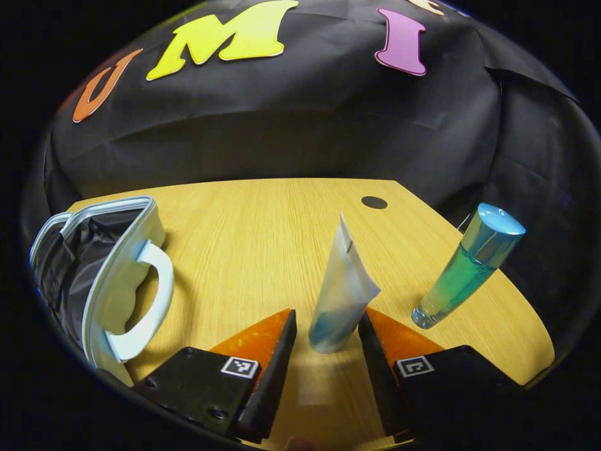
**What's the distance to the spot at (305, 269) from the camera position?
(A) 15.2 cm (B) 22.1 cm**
(B)

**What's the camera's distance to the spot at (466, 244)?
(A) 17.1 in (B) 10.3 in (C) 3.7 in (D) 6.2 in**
(C)

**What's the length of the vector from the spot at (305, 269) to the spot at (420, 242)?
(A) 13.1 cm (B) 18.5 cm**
(B)

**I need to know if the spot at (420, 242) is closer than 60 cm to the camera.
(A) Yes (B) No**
(A)

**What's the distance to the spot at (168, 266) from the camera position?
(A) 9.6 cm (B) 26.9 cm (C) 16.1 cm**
(C)

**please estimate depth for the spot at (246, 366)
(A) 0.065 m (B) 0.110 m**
(A)

